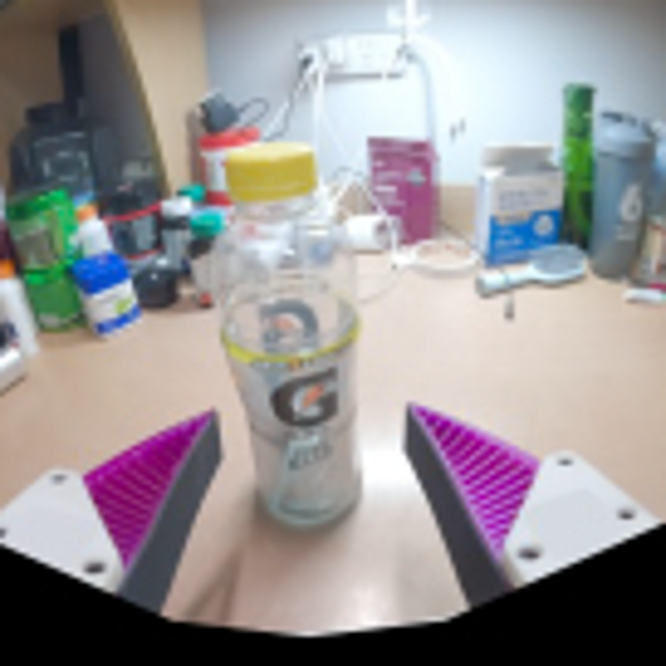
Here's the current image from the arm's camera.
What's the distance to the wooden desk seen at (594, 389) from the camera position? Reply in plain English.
Around 34.6 cm.
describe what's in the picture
A clear bottle stands on a desk between two purple-and-grey gripper fingers, with assorted containers, cables and a wall power outlet in the background.
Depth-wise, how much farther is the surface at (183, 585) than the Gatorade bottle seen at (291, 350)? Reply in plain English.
by 3.8 cm
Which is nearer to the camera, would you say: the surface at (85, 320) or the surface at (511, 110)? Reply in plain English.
Should be the surface at (85, 320).
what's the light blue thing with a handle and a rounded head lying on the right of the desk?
It looks like a hairbrush.
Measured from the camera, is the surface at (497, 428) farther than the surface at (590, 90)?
No
